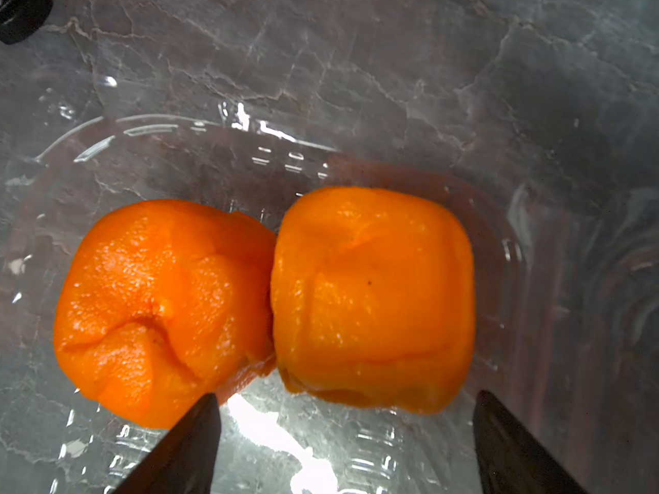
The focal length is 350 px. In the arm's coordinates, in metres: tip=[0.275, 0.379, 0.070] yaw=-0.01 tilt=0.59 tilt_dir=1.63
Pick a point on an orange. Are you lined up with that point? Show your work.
Orange: pixel (164, 315)
Where the gripper would land: (343, 414)
Error right in the picture ≈ -0.055 m
Error up in the picture ≈ 0.024 m
Picture right, in the arm's axes = (cos(yaw), sin(yaw)) = (cos(-0.01), sin(-0.01)) = (1.000, -0.010)
Picture up, in the arm's axes = (-sin(yaw), cos(yaw)) = (0.010, 1.000)
Move = error right × picture right + error up × picture up = -0.055 × (1.000, -0.010) + 0.024 × (0.010, 1.000) = (-0.055, 0.025) m
Target = tip + move = (0.275, 0.379) + (-0.055, 0.025) = (0.220, 0.404) m
Length of the move = √((-0.055)² + 0.025²) = 0.060 m
Lined up (within 0.02 m)? 0.060 ≥ 0.02, so no
